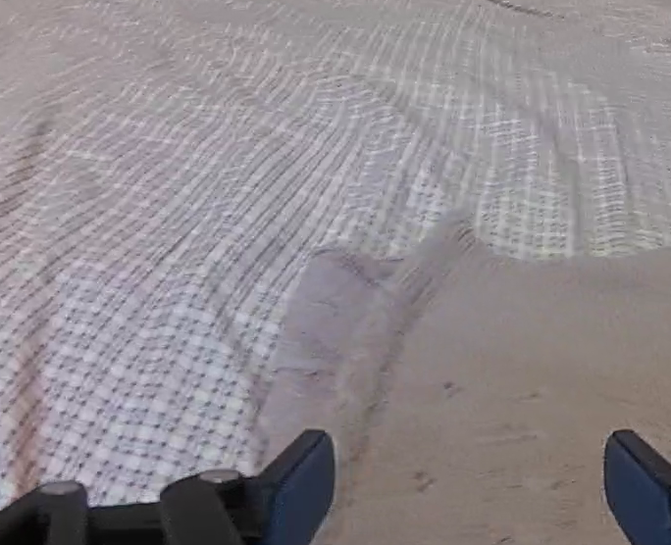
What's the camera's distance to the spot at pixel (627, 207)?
430 millimetres
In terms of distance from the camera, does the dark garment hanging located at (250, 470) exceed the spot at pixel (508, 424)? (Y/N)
not in the image
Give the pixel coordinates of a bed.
(146, 173)
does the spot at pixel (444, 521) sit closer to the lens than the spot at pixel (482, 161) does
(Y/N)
Y
